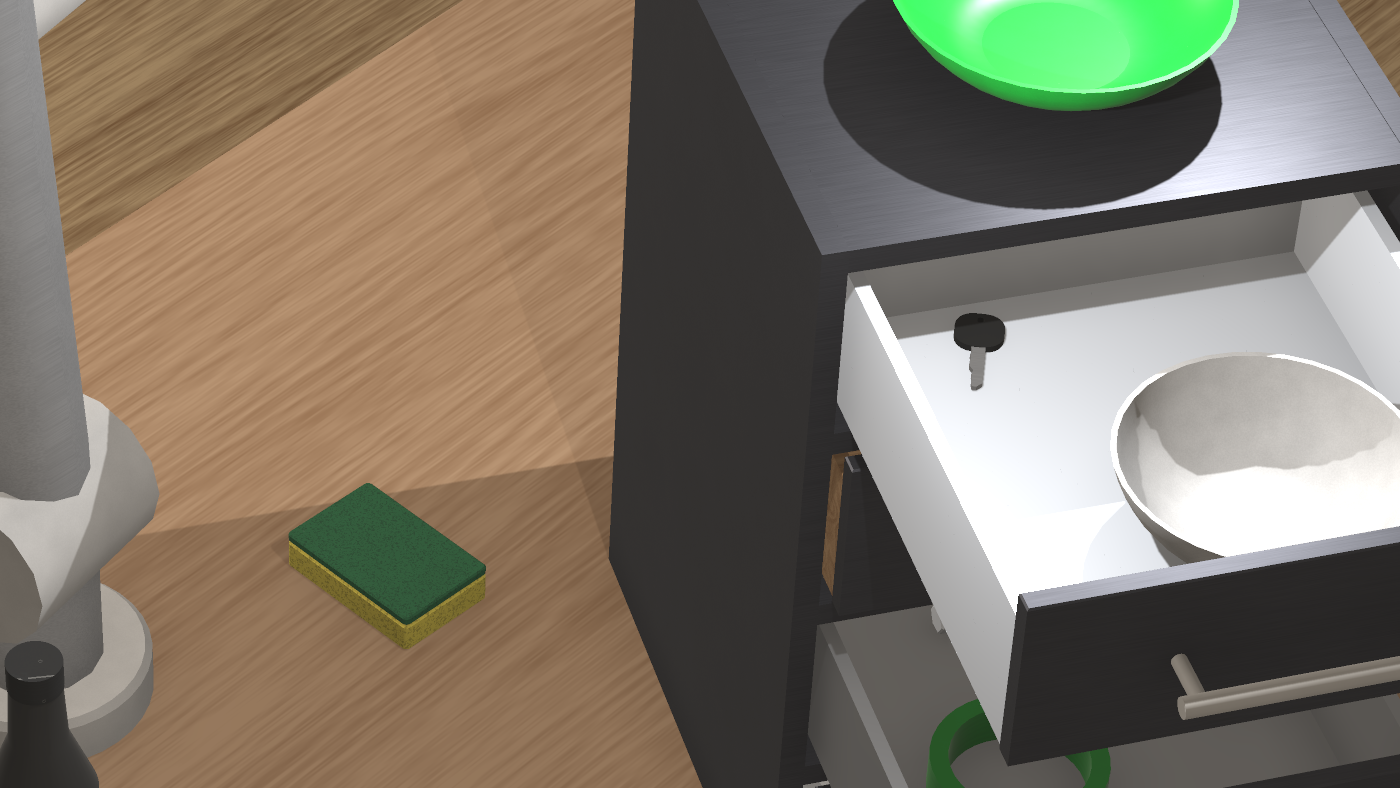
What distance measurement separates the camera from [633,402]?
110.12 inches

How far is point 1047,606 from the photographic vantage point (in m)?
2.22

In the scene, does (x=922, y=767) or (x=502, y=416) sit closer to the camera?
(x=922, y=767)

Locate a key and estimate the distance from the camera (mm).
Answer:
[978, 341], 2503 mm

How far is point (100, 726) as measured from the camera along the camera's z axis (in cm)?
276.4

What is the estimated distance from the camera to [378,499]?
114.65 inches

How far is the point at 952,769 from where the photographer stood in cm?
261.3

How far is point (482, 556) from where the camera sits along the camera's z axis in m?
2.92

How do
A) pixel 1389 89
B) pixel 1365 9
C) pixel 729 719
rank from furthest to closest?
pixel 1365 9 > pixel 729 719 > pixel 1389 89

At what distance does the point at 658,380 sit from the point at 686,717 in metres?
0.20

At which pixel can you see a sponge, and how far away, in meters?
[387, 565], 2.870 meters

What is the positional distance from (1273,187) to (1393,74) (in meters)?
2.42

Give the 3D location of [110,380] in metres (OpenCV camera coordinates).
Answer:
(-0.364, -0.008, 3.021)

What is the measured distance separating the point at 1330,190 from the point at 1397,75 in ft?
7.88

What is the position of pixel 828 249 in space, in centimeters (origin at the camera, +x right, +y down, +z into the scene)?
(6.2, -7.0, 237.5)

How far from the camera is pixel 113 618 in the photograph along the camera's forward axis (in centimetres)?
281.4

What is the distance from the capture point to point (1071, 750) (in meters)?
2.29

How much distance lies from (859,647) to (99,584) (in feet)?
1.42

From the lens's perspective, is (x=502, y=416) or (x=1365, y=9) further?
(x=1365, y=9)
